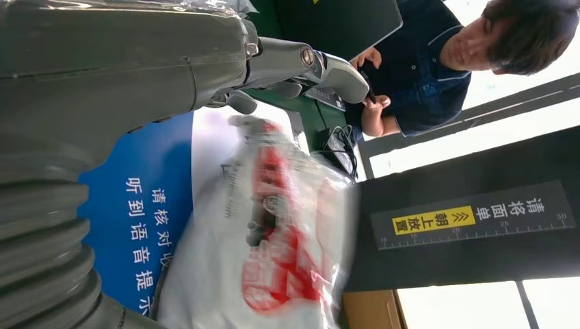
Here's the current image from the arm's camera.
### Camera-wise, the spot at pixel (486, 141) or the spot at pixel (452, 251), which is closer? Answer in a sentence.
Checking the spot at pixel (486, 141) against the spot at pixel (452, 251), the one with less depth is the spot at pixel (452, 251).

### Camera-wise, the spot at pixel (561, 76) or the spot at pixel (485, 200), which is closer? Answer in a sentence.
Checking the spot at pixel (561, 76) against the spot at pixel (485, 200), the one with less depth is the spot at pixel (485, 200).

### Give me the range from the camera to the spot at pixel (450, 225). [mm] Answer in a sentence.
By my estimate, the spot at pixel (450, 225) is 363 mm from the camera.

